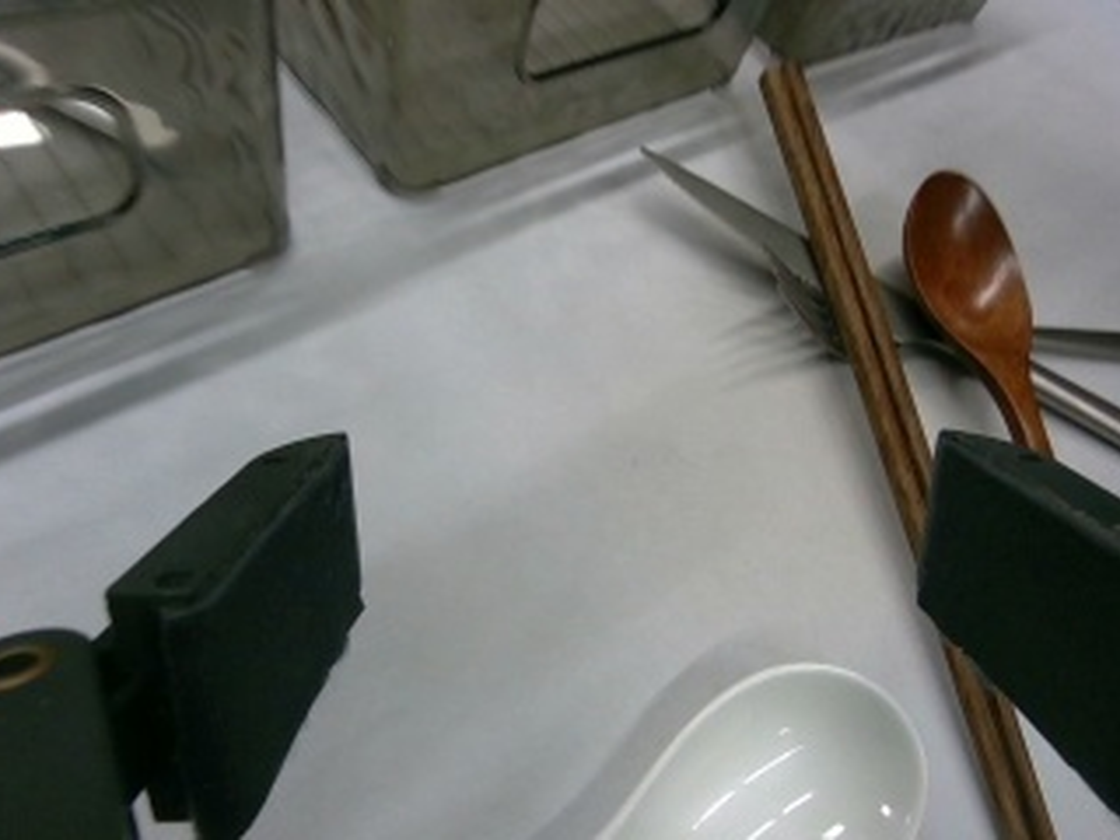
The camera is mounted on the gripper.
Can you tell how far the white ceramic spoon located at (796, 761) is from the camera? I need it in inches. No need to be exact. About 6in.
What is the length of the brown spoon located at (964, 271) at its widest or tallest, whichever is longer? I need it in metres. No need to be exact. About 0.08m.
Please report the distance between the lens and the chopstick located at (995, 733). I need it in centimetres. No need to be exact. About 17cm.
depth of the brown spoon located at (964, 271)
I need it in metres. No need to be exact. About 0.23m.
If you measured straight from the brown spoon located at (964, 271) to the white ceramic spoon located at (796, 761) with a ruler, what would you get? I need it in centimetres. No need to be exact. About 16cm.
